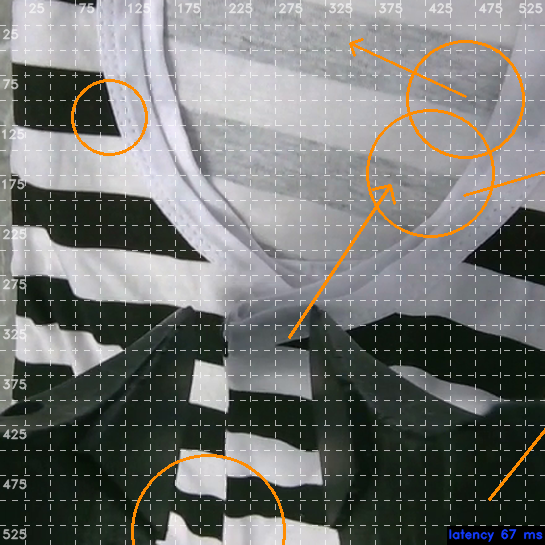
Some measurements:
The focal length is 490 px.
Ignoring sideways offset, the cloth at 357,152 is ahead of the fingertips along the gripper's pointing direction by 4 centimeters.
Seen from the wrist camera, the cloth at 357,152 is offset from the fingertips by 3 centimeters right.
